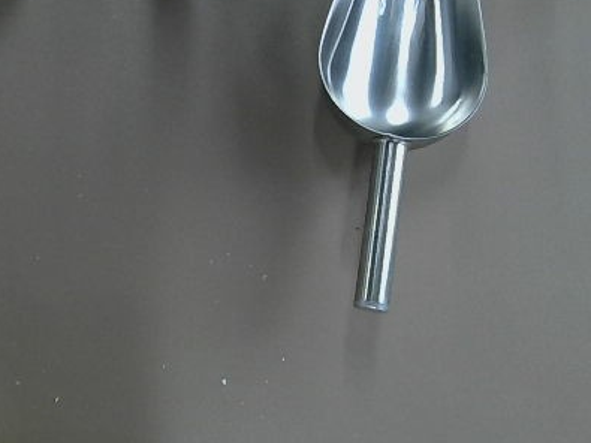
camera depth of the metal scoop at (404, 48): 0.415 metres.
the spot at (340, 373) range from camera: 0.416 metres.
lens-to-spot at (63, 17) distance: 0.419 metres.
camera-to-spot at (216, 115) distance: 0.423 metres.
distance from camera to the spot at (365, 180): 0.428 metres.
